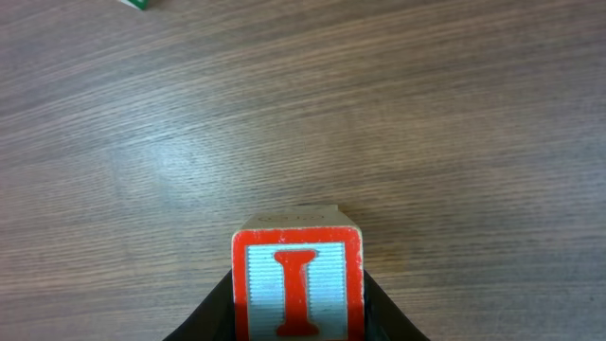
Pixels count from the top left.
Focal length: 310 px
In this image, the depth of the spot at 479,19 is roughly 0.182 m.
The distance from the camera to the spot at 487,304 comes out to 0.184 m.
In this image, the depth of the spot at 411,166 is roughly 0.189 m.
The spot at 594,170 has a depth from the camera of 0.173 m.
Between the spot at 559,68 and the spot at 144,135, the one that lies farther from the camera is the spot at 144,135.
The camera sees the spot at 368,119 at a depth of 0.193 m.
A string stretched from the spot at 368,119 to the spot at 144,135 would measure 0.157 m.
